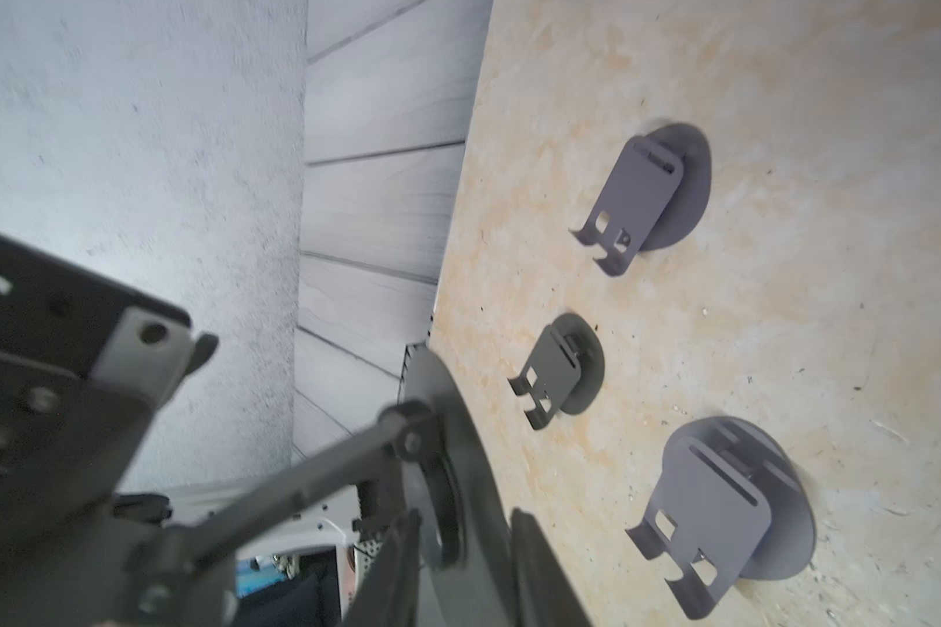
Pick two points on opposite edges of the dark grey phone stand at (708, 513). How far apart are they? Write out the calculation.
Actual span: about 10.3 cm
Opposite edges: (638, 547), (795, 473)
Apparent span = sqrt((795 - 638)^2 + (547 - 473)^2) = 174 px
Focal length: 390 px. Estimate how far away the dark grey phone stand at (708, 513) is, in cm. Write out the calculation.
Depth = focal length * actual span / apparent span = 390 * 10.3 / 174 = 23.1 cm
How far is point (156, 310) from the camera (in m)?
0.111
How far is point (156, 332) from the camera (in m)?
0.109
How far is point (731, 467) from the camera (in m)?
0.214
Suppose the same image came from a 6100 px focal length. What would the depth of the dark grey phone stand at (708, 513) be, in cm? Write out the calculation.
Depth = focal length * actual span / apparent span = 6100 * 10.3 / 174 = 361.1 cm
